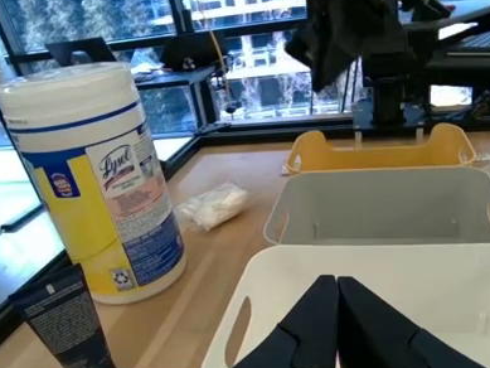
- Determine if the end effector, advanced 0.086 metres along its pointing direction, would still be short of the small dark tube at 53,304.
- yes
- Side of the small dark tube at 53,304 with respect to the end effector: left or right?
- Easy: left.
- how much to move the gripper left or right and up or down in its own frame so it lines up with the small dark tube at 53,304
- Move 0.176 metres left and 0.091 metres down.
